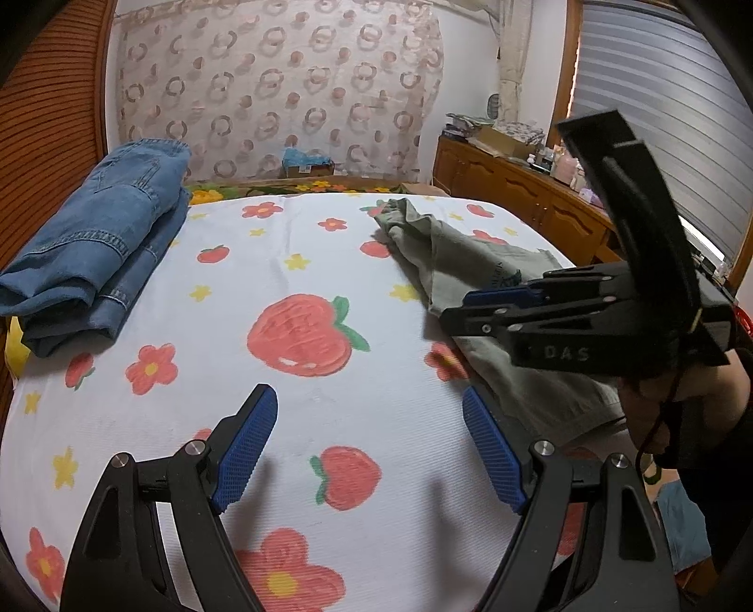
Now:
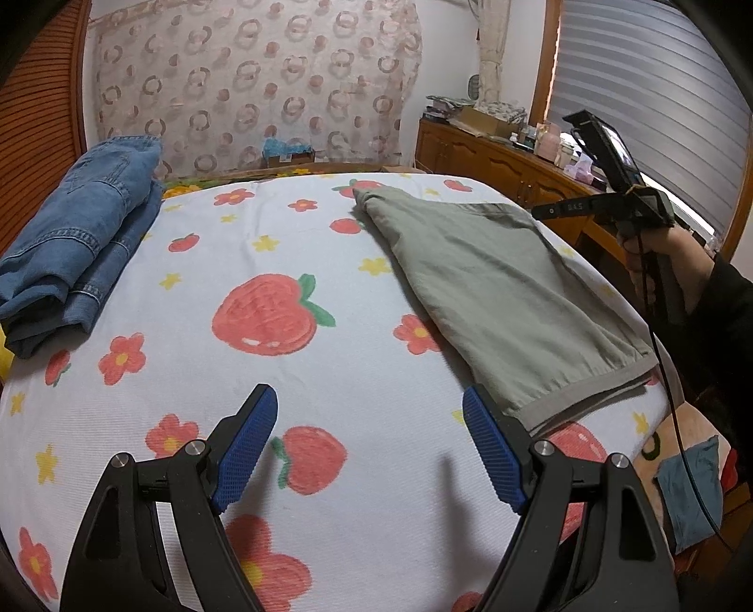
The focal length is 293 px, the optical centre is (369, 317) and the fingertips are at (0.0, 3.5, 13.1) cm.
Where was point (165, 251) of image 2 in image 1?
[194, 261]
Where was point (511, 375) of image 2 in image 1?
[530, 403]
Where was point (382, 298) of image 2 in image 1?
[412, 325]
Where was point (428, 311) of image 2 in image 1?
[456, 341]
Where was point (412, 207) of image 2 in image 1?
[439, 235]
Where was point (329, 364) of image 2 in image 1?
[362, 386]
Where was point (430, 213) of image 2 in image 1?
[457, 242]
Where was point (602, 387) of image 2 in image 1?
[610, 416]
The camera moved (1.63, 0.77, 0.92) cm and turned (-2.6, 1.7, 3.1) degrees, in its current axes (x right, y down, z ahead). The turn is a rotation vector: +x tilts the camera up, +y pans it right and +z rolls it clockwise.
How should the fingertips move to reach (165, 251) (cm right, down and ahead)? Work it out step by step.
Same point in image 1: (194, 261)
Lens distortion: too large to triangulate
Estimated depth ≈ 22.6 cm
Right of the camera ≈ -19.7 cm
Down from the camera ≈ -6.3 cm
Offset = (right, down, depth) − fingertips = (-19.7, -6.3, 22.6) − (0.0, 3.5, 13.1) = (-19.7, -9.8, 9.5) cm
Is that point where the fingertips would close? no
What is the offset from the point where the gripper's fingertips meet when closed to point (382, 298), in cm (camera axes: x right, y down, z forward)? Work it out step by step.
Same point in image 1: (412, 325)
Lens distortion: small
Without the rotation = (412, 325) rotated by (2.6, -1.7, -3.1) degrees = (403, 310)
Disparity in x = 403 − 382 = 21 px
Pixels from centre = 403 − 369 = 34 px
Depth = (focal length × move right − pixels from centre × move ahead) / disparity = (293 × 1.63 − 34 × 0.92) / 21 = (477.59 − 31.28) / 21 = 446.31 / 21 = 21.3 cm
Right of the camera = (x − centre x) × depth / focal length = (382 − 369) × 21.3 / 293 = 0.9 cm
Down from the camera = (y − centre y) × depth / focal length = (298 − 317) × 21.3 / 293 = -1.4 cm
Offset = (right, down, depth) − fingertips = (0.9, -1.4, 21.3) − (0.0, 3.5, 13.1) = (0.9, -4.9, 8.2) cm
Is that point where the fingertips would close? no
